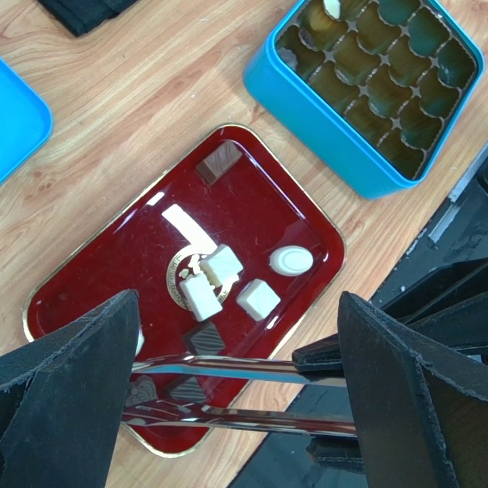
Prompt: Should the operator aim the camera further right or left to push the brown compartment insert out of the frame sooner?
1. right
2. left
Response: 2.

Prompt: To centre the brown compartment insert in the frame, would a right or left pan of the camera help?
1. right
2. left
Response: 1.

